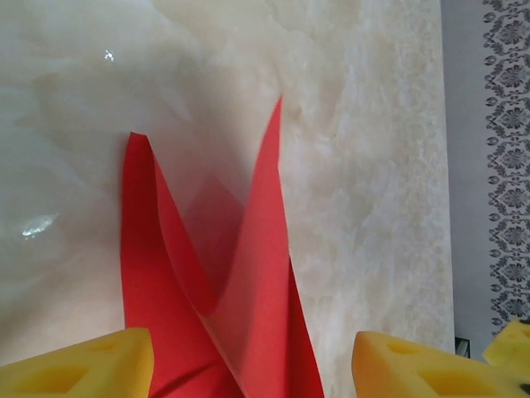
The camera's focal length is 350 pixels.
Distance from the claw tips to the red paper near <207, 374> is estimated at 6.8 cm.
